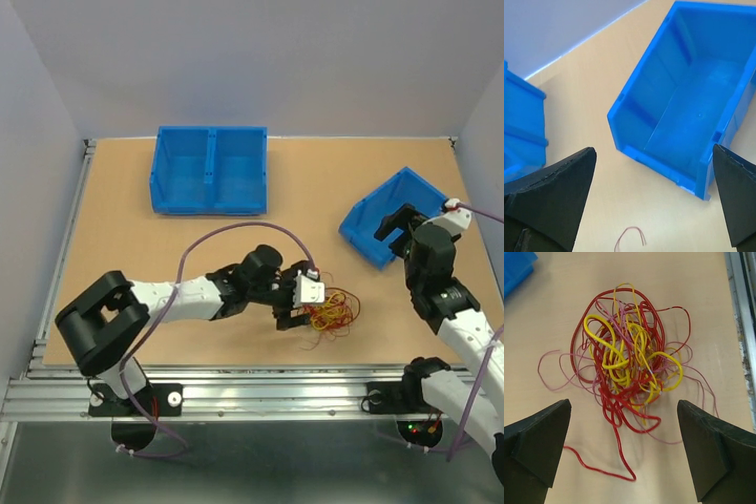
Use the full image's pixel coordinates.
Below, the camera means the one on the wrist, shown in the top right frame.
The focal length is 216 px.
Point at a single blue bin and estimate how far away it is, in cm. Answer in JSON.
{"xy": [703, 100], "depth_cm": 36.5}
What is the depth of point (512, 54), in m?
0.54
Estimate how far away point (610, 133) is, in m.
0.42
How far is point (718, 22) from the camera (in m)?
0.30
